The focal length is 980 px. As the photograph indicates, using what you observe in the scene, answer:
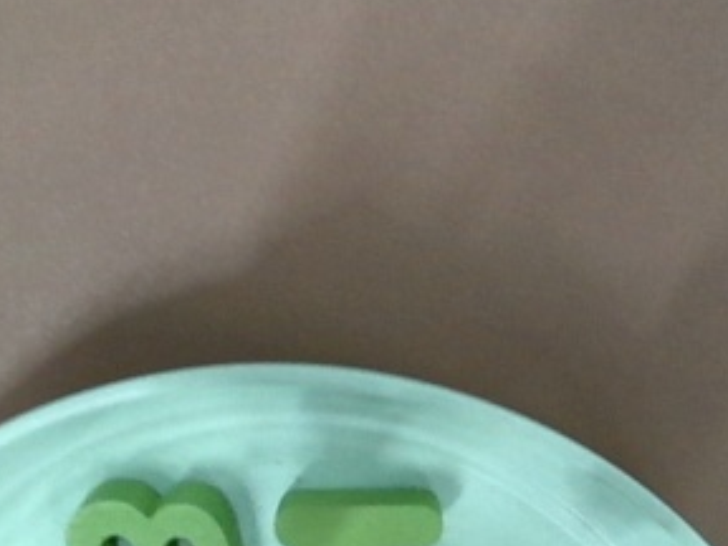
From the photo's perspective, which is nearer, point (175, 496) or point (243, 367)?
point (243, 367)

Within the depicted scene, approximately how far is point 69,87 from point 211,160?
0.028 metres

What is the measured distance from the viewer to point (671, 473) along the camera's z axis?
7.39 inches

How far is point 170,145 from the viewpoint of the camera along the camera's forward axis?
0.587 feet

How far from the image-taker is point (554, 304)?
0.181 metres

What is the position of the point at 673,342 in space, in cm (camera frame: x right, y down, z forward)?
(5.8, 1.3, 18.1)

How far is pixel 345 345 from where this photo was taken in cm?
18.6

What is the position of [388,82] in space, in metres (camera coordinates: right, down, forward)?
(0.004, -0.034, 0.173)

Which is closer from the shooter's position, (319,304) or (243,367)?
(243,367)

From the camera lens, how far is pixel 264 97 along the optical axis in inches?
6.91

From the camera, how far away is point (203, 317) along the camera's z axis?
0.612ft

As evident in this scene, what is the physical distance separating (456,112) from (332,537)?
0.266ft

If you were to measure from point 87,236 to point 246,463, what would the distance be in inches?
2.04

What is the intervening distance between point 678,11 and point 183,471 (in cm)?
12.3

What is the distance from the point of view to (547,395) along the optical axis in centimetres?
18.6

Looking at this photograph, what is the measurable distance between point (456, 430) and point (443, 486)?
2.0 cm

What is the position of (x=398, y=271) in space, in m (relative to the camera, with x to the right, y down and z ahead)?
(0.006, 0.000, 0.182)

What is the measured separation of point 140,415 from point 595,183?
91mm

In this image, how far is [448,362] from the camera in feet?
0.608

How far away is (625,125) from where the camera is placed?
0.563ft
